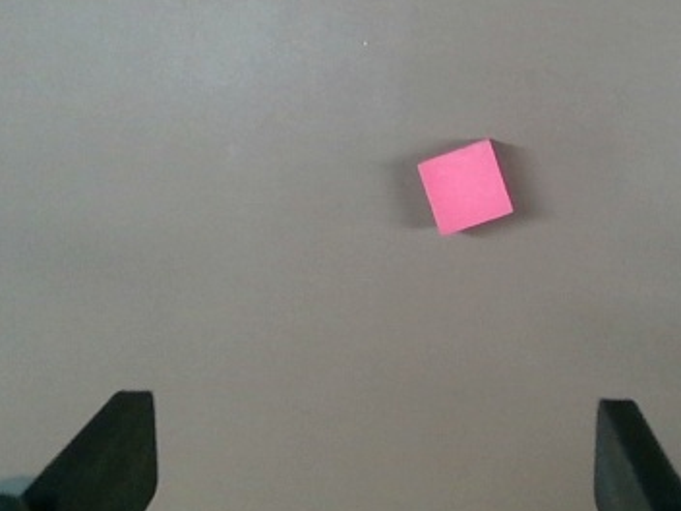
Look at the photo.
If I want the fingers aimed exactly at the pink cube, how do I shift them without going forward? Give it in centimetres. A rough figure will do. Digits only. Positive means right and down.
4, -1
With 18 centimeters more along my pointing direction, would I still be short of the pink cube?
yes
